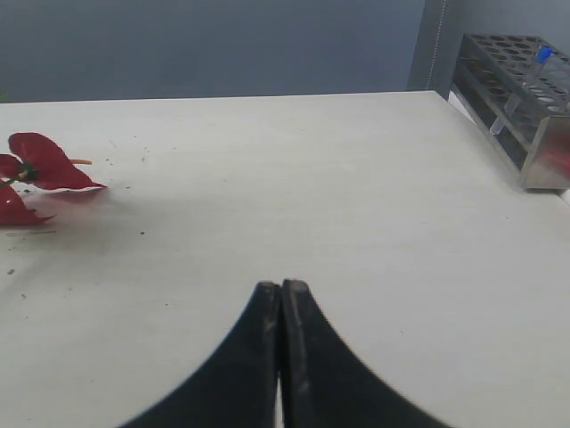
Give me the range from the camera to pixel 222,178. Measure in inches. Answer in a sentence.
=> In this image, the depth of pixel 222,178 is roughly 18.3 inches.
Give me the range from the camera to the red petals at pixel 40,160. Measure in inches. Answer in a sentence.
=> In this image, the depth of the red petals at pixel 40,160 is roughly 15.8 inches.
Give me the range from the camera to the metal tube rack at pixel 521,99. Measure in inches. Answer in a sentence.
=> In this image, the depth of the metal tube rack at pixel 521,99 is roughly 18.2 inches.
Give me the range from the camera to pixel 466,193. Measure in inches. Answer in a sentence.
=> In this image, the depth of pixel 466,193 is roughly 17.7 inches.
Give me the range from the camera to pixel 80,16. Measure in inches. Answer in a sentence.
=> In this image, the depth of pixel 80,16 is roughly 30.4 inches.
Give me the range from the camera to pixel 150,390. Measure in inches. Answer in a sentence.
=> In this image, the depth of pixel 150,390 is roughly 10.9 inches.
